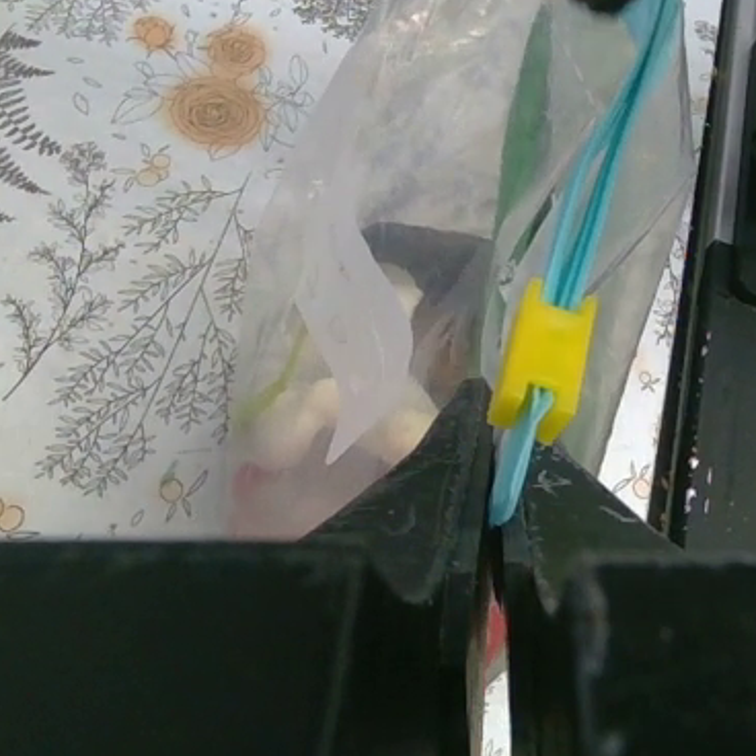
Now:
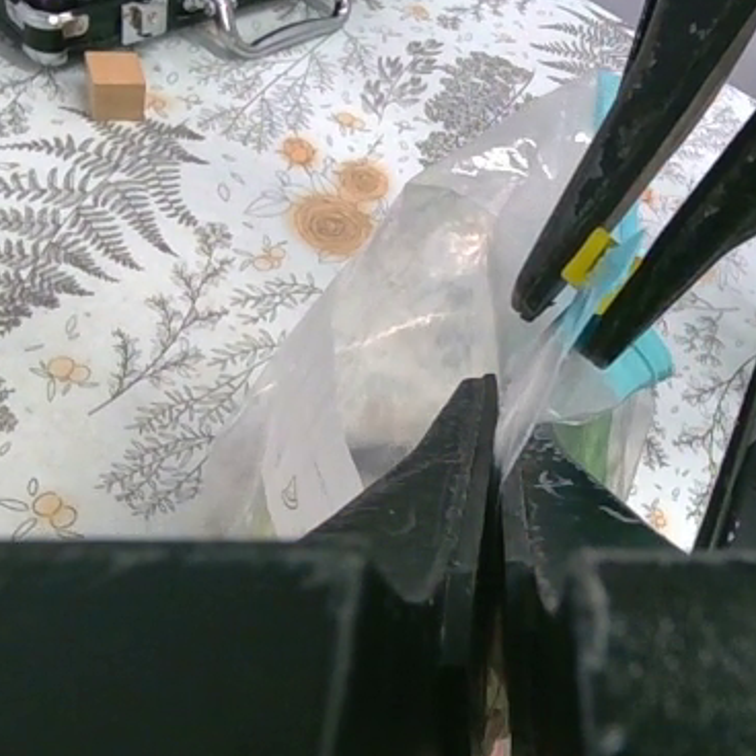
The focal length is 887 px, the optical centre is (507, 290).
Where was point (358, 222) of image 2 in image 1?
[242, 102]
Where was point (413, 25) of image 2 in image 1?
out of view
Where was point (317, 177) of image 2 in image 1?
[183, 59]
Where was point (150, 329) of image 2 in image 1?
[44, 287]
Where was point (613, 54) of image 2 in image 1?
out of view
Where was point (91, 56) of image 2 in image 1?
out of view
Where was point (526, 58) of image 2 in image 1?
out of view
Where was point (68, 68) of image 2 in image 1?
out of view
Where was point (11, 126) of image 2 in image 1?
out of view
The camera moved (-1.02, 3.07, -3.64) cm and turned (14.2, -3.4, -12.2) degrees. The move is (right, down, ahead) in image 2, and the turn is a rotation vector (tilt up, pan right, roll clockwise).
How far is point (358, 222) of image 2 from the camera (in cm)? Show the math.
Same point in image 1: (242, 102)
Lens distortion: small
Corrected for the turn = (242, 102) rotated by (-14.2, 3.4, 12.2) degrees = (325, 280)
Disparity in y = 280 − 222 = 58 px
Pixels from centre = 280 − 290 = -10 px
Depth = (focal length × move down − pixels from centre × move ahead) / disparity = (887 × 3.07 − (-10) × (-3.64)) / 58 = (2723.09 − 36.4) / 58 = 2686.69 / 58 = 46.3 cm
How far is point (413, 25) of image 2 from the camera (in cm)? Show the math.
Same point in image 1: out of view, so can't triangulate
Estimated depth ≈ 61.4 cm
